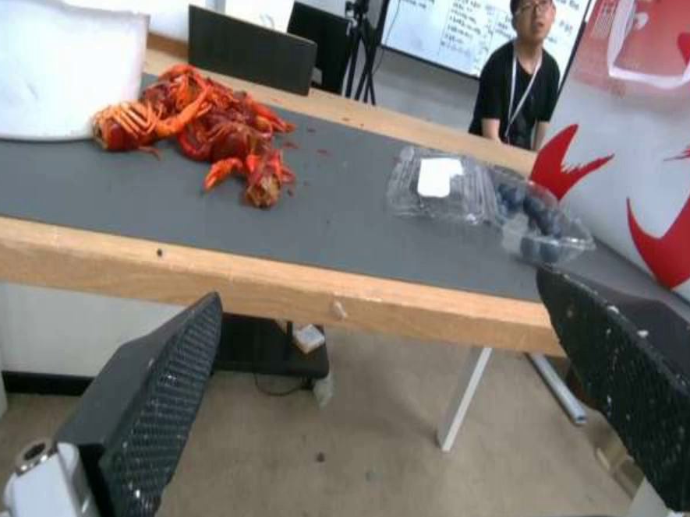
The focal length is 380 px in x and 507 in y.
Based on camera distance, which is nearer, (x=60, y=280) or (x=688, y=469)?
(x=688, y=469)

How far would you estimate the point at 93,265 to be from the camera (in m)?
0.233

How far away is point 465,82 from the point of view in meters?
2.926

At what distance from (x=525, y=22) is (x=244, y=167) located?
180.5 cm

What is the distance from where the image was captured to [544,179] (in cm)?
58.2

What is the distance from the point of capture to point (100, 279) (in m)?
0.237

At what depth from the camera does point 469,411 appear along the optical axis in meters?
1.409

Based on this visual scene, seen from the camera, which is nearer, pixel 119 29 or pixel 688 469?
pixel 688 469

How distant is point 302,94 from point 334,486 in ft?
2.575

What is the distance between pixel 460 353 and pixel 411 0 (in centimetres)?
181.2

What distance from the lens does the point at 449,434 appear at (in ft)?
4.022

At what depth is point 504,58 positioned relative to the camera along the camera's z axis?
1.888m

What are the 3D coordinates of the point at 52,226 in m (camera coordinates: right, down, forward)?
(-0.187, -0.015, 0.238)

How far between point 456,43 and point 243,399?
2.341 m

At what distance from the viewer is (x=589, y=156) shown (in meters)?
0.519

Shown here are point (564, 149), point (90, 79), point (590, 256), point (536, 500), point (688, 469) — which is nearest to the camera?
point (688, 469)

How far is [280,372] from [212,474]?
0.320 metres

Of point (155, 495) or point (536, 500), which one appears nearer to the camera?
point (155, 495)

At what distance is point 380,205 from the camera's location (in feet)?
1.302

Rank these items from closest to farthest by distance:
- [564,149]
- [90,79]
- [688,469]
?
[688,469]
[90,79]
[564,149]

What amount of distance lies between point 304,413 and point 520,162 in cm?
83.9

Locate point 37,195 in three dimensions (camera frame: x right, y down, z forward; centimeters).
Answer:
(-21.1, -3.2, 25.6)

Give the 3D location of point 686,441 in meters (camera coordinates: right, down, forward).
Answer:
(0.061, 0.025, 0.067)
